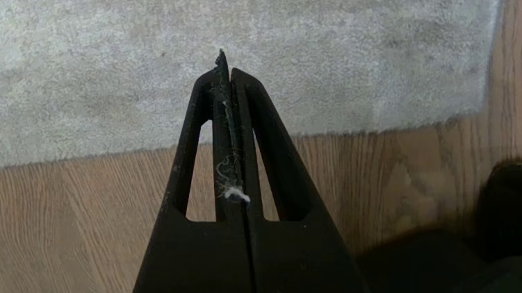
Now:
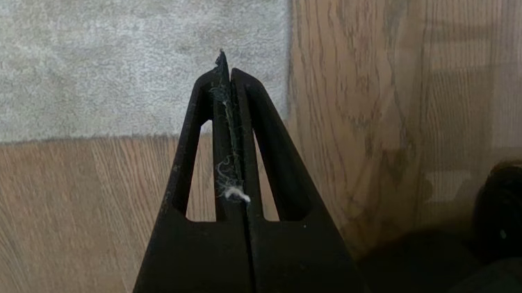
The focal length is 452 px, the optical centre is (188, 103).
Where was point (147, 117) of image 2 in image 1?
[346, 114]
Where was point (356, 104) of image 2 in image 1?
out of view
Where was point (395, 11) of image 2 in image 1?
out of view
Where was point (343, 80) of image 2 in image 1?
out of view
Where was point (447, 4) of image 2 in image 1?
out of view
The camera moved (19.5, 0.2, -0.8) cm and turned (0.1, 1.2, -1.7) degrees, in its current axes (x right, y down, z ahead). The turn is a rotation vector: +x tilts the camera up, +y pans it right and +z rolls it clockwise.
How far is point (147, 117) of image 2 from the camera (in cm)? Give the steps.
In image 1: (346, 114)
Lens distortion: small
With the camera's turn undone = (346, 114) rotated by (-0.1, -1.2, 1.7) degrees = (335, 119)
Disparity in x = 335 - 147 = 188 px
Pixels from centre = 335 - 188 = 147 px
Depth = (focal length × move right - pixels from centre × move ahead) / disparity = (452 × 19.5 - 147 × (-0.8)) / 188 = (8814 - (-117.6)) / 188 = 8931.6 / 188 = 47.5 cm
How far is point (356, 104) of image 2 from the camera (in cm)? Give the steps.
In image 1: out of view, so can't triangulate
Estimated depth ≈ 48.8 cm
